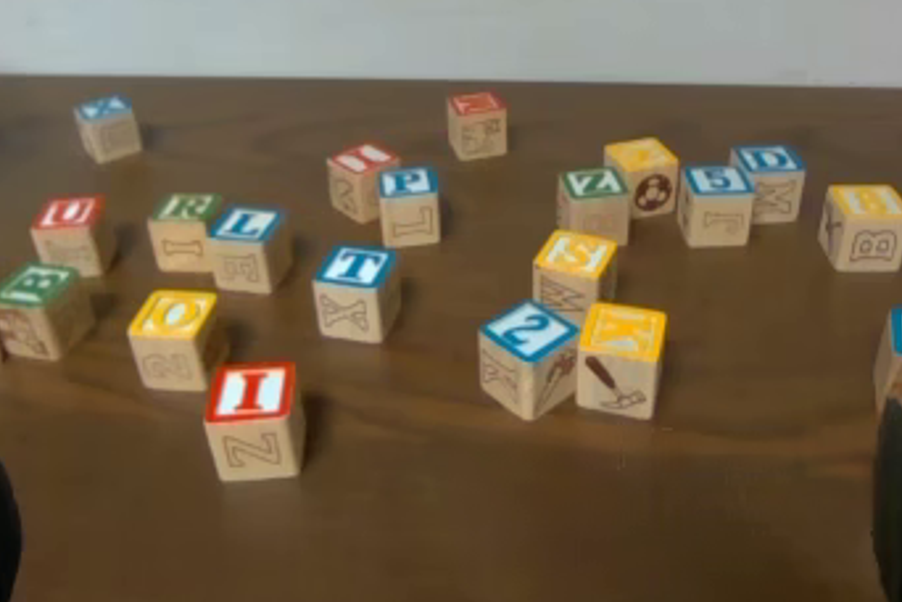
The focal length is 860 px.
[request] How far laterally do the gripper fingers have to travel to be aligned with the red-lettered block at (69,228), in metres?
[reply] Left: 0.182 m.
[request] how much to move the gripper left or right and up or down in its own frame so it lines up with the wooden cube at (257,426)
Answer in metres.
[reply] Left: 0.065 m, down: 0.117 m.
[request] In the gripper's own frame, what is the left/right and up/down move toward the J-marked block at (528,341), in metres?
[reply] Right: 0.032 m, down: 0.104 m.
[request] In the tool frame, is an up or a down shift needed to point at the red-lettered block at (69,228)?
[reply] Down.
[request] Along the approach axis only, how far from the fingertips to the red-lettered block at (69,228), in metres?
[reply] 0.302 m.
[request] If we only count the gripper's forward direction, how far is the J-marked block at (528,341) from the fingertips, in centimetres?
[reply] 20.3 cm.
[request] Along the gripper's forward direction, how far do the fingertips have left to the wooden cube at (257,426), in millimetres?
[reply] 169 mm.
